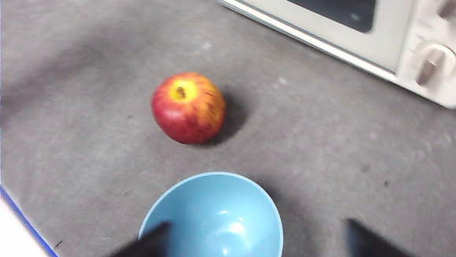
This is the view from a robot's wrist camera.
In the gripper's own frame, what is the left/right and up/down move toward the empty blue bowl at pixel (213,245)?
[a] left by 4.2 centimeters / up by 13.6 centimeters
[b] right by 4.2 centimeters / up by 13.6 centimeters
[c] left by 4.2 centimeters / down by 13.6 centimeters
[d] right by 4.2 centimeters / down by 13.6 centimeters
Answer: c
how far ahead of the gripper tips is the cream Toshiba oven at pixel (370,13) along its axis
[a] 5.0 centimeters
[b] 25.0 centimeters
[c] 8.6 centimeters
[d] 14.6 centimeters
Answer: b
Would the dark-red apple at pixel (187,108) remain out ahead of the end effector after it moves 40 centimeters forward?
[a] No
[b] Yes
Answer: a
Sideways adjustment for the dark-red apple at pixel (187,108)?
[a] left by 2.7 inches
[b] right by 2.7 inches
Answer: a
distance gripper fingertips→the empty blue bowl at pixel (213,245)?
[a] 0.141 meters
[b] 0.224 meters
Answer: b
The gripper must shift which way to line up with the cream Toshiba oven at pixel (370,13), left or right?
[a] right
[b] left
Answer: a
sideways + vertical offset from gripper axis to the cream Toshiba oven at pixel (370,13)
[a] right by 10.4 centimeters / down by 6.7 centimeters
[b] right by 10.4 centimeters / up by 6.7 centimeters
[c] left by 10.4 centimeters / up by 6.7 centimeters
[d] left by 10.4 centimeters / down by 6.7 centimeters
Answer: b
